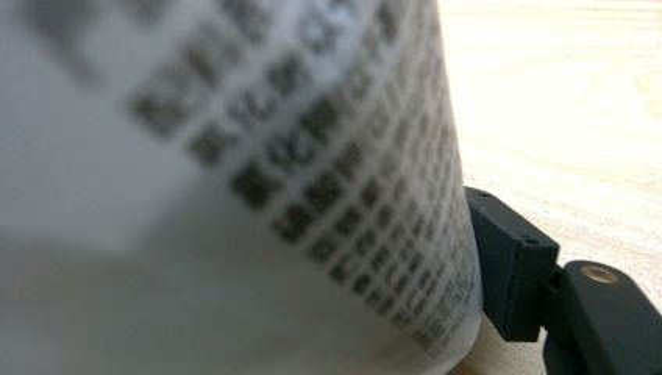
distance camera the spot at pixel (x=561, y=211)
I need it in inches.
4 in

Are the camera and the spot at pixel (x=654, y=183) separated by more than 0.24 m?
no

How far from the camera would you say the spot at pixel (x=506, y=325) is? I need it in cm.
8 cm

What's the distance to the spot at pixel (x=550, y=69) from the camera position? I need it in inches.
6 in

